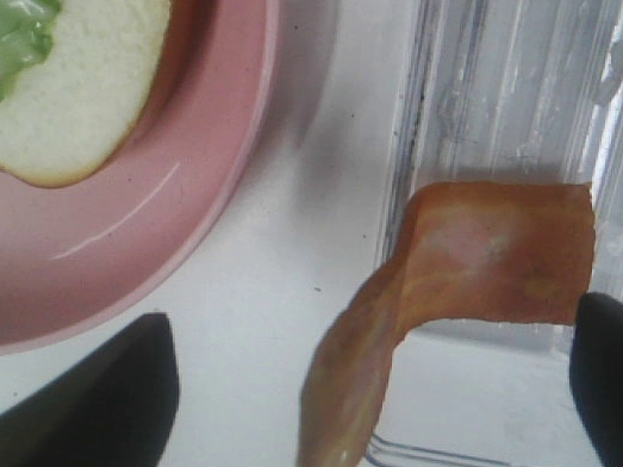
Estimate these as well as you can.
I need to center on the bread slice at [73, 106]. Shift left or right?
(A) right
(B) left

B

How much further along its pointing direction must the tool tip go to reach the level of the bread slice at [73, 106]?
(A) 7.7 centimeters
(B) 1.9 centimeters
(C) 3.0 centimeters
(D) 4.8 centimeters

D

